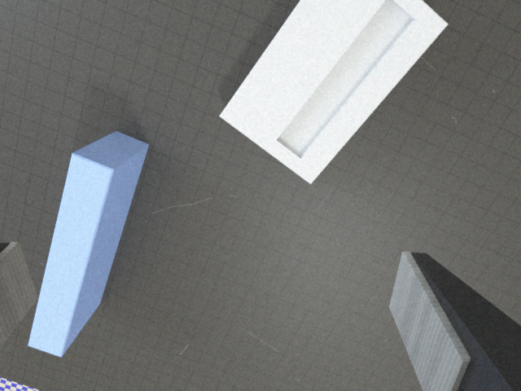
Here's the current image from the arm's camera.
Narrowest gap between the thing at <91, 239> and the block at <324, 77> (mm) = 55 millimeters
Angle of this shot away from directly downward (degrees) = 22 deg
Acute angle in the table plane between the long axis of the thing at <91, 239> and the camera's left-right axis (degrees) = 67 deg
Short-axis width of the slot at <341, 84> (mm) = 18 millimeters
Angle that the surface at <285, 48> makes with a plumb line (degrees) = 90 deg
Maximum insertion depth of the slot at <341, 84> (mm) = 5 millimeters
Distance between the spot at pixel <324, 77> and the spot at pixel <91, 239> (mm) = 155 millimeters
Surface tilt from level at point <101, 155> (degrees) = 90 deg
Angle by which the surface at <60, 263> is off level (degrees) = 0 deg
